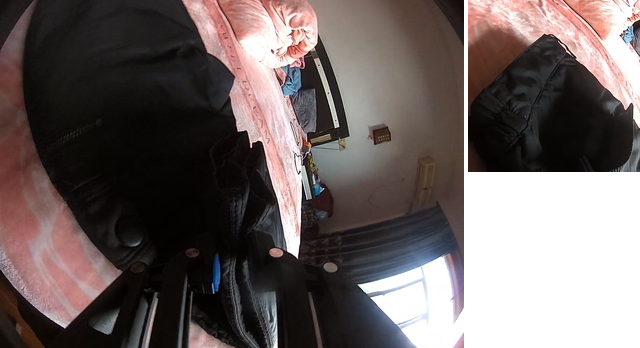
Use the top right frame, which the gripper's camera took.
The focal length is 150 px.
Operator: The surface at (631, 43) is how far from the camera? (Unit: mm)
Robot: 1410 millimeters.
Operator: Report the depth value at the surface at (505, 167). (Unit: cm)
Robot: 9.0 centimeters.
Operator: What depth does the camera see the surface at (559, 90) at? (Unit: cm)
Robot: 14.2 centimeters.
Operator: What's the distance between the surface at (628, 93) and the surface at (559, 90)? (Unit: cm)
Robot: 40.5 centimeters.
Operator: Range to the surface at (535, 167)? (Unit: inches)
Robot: 3.7 inches.
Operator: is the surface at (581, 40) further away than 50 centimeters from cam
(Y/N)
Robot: N.
